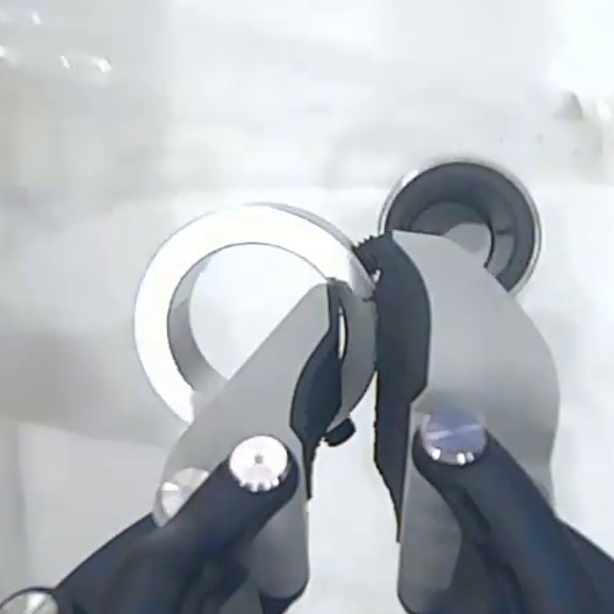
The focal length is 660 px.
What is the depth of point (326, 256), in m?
0.128
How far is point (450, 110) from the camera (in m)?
0.270
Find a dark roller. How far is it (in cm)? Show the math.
Location: (514, 226)
Endpoints: (403, 182), (539, 247)
Size in pixels = sqrt((539 - 403)**2 + (247 - 182)**2) = 151 px
True size ~ 4.7 cm
Distance = focal length * true size / size in pixels = 660 * 4.7 / 151 = 20.5 cm
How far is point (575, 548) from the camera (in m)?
0.075
